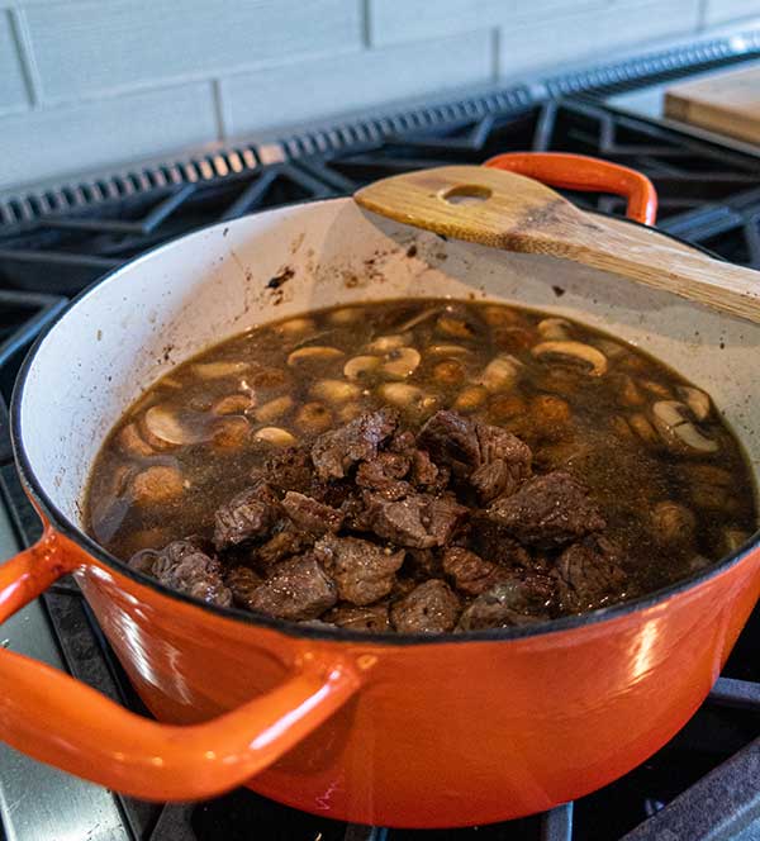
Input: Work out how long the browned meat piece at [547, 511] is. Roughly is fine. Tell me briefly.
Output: A ruler laid along the browned meat piece at [547, 511] would read about 4 centimetres.
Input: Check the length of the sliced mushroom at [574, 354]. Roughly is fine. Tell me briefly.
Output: The object referred to as the sliced mushroom at [574, 354] is roughly 3 centimetres long.
